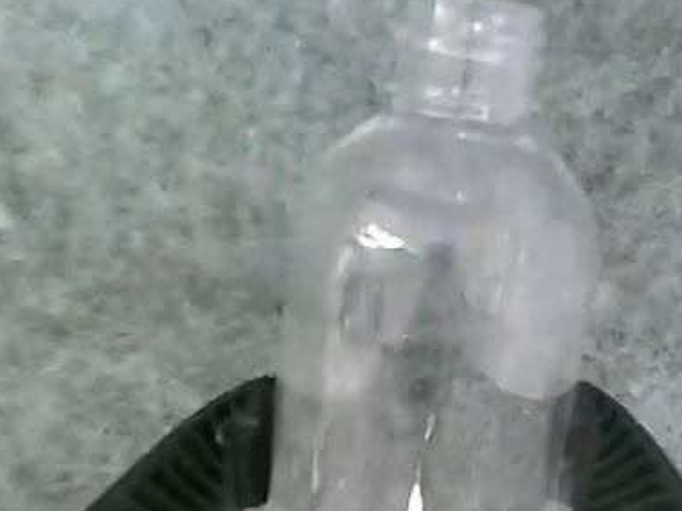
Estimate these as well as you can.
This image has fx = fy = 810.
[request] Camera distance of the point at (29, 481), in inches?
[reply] 5.2 inches.
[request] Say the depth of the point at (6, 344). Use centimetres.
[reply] 12.8 centimetres.
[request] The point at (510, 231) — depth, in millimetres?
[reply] 118 millimetres.
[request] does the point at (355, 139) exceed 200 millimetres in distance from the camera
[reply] No.
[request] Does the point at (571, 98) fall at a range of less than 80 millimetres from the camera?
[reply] No.
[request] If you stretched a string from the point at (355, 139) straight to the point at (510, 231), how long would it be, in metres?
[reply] 0.027 metres.
